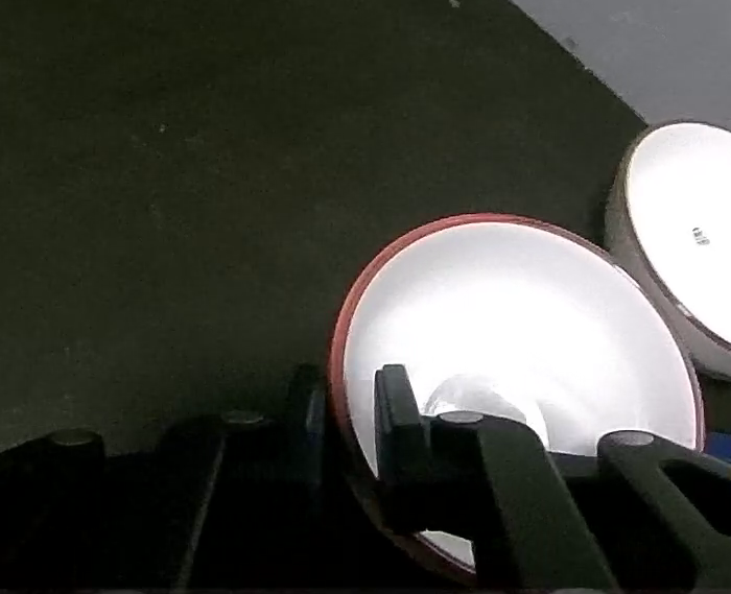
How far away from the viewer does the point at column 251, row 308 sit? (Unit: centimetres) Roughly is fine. Roughly 20cm.
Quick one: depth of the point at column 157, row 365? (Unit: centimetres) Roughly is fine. Close to 19cm.
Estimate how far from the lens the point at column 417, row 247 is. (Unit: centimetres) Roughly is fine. I'd estimate 18cm.
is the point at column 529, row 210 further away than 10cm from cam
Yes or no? yes
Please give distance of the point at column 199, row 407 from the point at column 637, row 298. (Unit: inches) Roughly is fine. roughly 4in
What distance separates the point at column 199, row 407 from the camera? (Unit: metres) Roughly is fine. It's 0.19m away.
